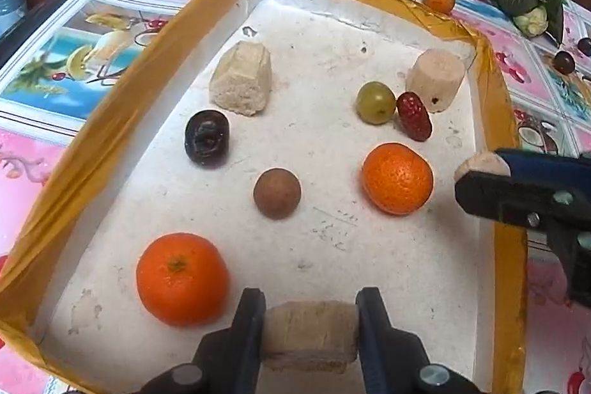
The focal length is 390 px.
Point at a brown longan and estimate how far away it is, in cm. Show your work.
Position in the image: (276, 194)
Edges: (259, 211), (295, 175)
Size in the image = sqrt((295 - 259)**2 + (211 - 175)**2) = 51 px
Actual size ~ 2.2 cm
Distance = focal length * actual size / size in the image = 390 * 2.2 / 51 = 16.8 cm
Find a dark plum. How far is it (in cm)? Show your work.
Position in the image: (207, 138)
Edges: (205, 167), (208, 109)
Size in the image = sqrt((208 - 205)**2 + (167 - 109)**2) = 58 px
Actual size ~ 2.7 cm
Distance = focal length * actual size / size in the image = 390 * 2.7 / 58 = 18.2 cm
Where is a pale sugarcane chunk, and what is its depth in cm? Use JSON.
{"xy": [310, 335], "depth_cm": 9.9}
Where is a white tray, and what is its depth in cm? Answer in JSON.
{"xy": [377, 263], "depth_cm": 17.8}
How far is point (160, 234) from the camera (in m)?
0.16
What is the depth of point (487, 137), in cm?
22.5
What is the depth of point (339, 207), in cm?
19.2
